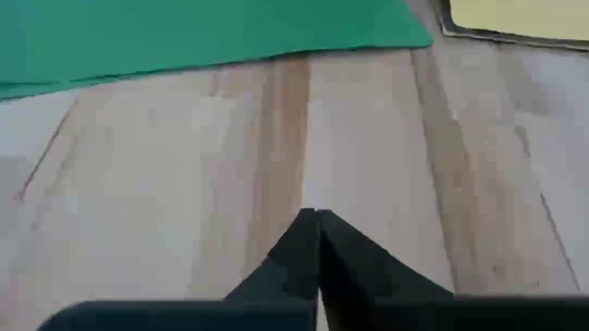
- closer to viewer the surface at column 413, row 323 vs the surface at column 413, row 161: the surface at column 413, row 323
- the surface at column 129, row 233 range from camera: 16 centimeters
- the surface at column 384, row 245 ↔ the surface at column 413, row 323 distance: 12 centimeters
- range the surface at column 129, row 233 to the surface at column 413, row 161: 15 centimeters
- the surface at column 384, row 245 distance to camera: 16 centimeters
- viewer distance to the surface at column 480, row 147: 20 centimeters
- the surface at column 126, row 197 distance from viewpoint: 17 centimeters
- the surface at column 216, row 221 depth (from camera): 16 centimeters
